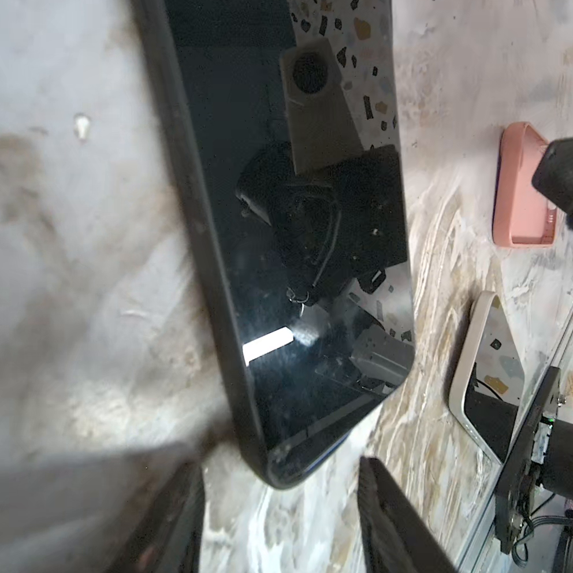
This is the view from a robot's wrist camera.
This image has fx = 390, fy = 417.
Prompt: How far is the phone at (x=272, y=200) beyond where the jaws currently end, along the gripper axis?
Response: 3.3cm.

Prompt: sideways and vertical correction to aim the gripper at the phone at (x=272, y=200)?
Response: 0.0cm left / 5.7cm up.

